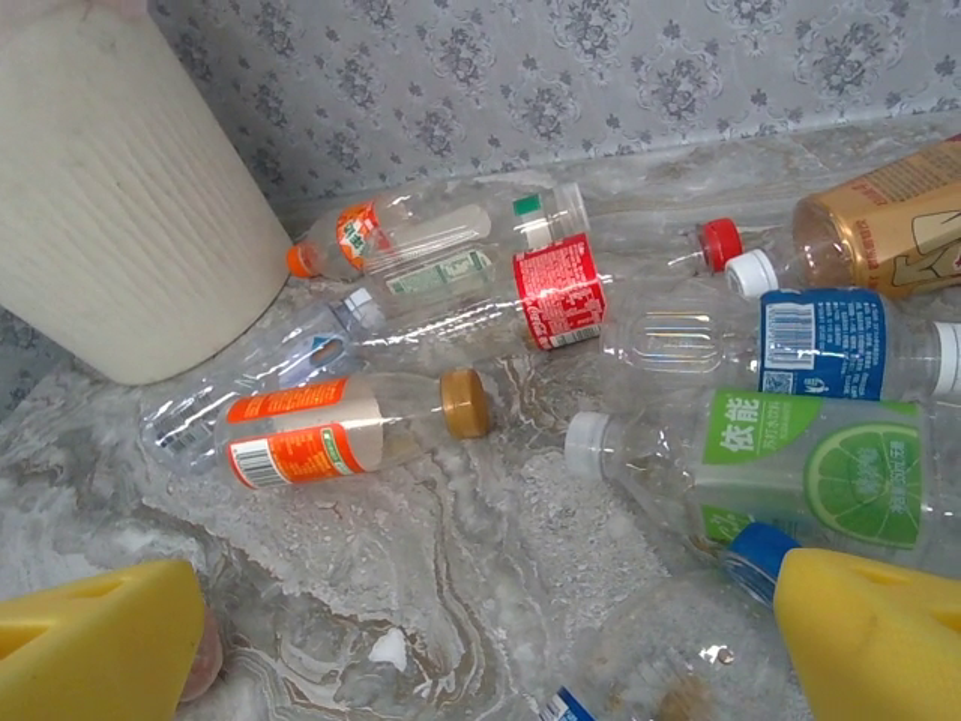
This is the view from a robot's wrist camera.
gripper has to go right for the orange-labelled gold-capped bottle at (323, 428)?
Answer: no
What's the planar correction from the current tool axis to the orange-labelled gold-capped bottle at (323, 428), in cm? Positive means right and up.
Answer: (-8.9, -10.1)
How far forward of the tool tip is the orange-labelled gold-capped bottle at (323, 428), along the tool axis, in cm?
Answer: 21.0
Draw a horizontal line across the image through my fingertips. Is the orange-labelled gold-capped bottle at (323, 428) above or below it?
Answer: above
